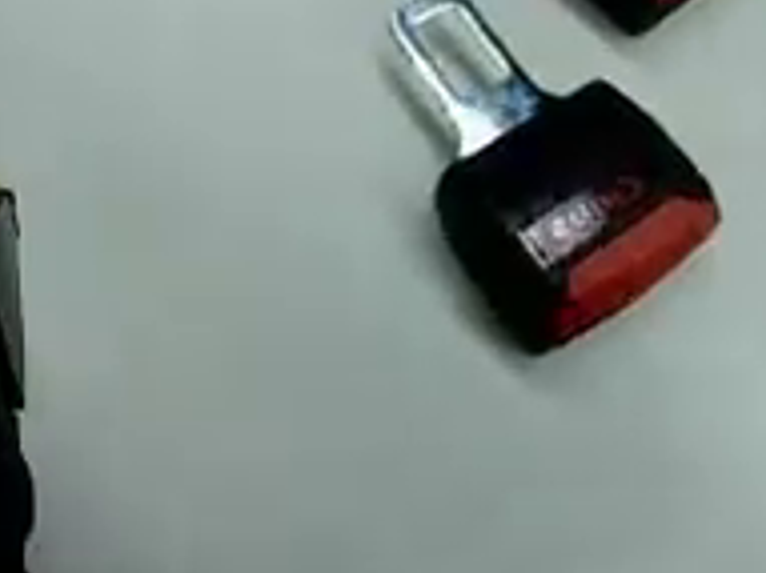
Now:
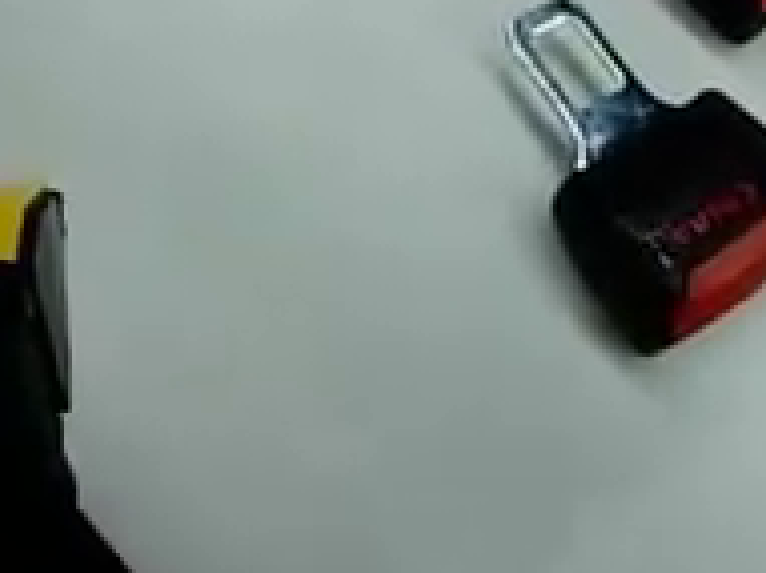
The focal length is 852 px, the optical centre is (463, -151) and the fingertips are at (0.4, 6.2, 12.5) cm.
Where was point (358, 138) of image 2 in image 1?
[248, 130]
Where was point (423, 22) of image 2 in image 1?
[314, 13]
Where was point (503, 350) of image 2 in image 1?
[392, 347]
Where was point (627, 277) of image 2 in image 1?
[511, 273]
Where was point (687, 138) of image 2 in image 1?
[573, 129]
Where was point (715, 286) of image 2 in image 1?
[601, 283]
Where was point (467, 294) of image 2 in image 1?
[356, 290]
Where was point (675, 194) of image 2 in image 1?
[559, 187]
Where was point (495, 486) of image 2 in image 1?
[387, 488]
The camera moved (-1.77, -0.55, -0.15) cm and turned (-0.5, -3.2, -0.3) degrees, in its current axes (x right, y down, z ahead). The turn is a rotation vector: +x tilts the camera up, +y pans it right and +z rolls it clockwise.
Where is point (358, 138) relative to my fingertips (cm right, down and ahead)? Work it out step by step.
Same point in image 1: (248, 130)
Lens distortion: too large to triangulate
Depth by eye ≈ 20.4 cm
Right of the camera ≈ -2.6 cm
Down from the camera ≈ 7.3 cm
From the fingertips = (right, down, depth) - fingertips = (-2.6, 7.3, 20.4) - (0.4, 6.2, 12.5) = (-3.0, 1.1, 7.9) cm
Between the fingers? no
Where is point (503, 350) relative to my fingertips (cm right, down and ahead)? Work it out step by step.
Same point in image 1: (392, 347)
Lens distortion: too large to triangulate
Depth by eye ≈ 17.2 cm
Right of the camera ≈ 0.9 cm
Down from the camera ≈ 11.6 cm
From the fingertips = (right, down, depth) - fingertips = (0.9, 11.6, 17.2) - (0.4, 6.2, 12.5) = (0.5, 5.4, 4.7) cm
Between the fingers? no
